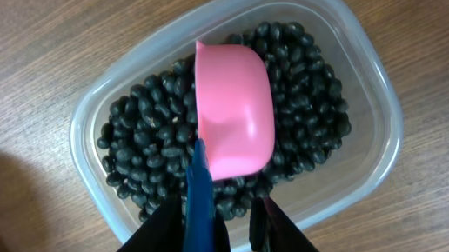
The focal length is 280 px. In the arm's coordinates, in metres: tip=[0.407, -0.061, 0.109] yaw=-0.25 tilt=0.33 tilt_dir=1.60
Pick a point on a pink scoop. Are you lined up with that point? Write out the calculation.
Pink scoop: at (233, 92)
Where the gripper would land: (235, 134)
Gap right in the image ≈ 0.002 m
Gap up in the image ≈ 0.038 m
Image right, in the arm's axes = (cos(yaw), sin(yaw)) = (cos(-0.25), sin(-0.25)) = (0.969, -0.247)
Image up, in the arm's axes = (-sin(yaw), cos(yaw)) = (0.247, 0.969)
Move = gap right × image right + gap up × image up = 0.002 × (0.969, -0.247) + 0.038 × (0.247, 0.969) = (0.011, 0.036) m
Goal = tip + move = (0.407, -0.061) + (0.011, 0.036) = (0.418, -0.025) m
Length of the move = √(0.011² + 0.036²) = 0.038 m
Lined up (within 0.02 m)? 0.038 ≥ 0.02, so no
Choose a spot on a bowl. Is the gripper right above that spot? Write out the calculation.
Bowl: at (284, 1)
Where the gripper would land: (235, 134)
Gap right in the image ≈ 0.025 m
Gap up in the image ≈ 0.081 m
Image right, in the arm's axes = (cos(yaw), sin(yaw)) = (cos(-0.25), sin(-0.25)) = (0.969, -0.247)
Image up, in the arm's axes = (-sin(yaw), cos(yaw)) = (0.247, 0.969)
Move = gap right × image right + gap up × image up = 0.025 × (0.969, -0.247) + 0.081 × (0.247, 0.969) = (0.044, 0.072) m
Goal = tip + move = (0.407, -0.061) + (0.044, 0.072) = (0.451, 0.011) m
Length of the move = √(0.044² + 0.072²) = 0.084 m
Lined up (within 0.02 m)? 0.084 ≥ 0.02, so no
